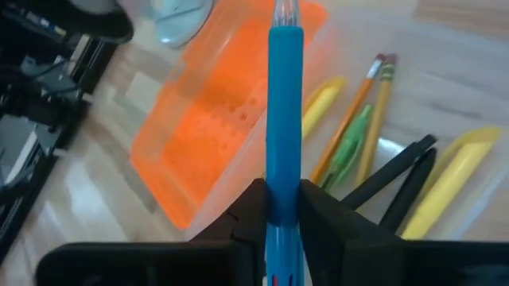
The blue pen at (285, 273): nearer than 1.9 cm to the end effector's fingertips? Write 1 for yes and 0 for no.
0
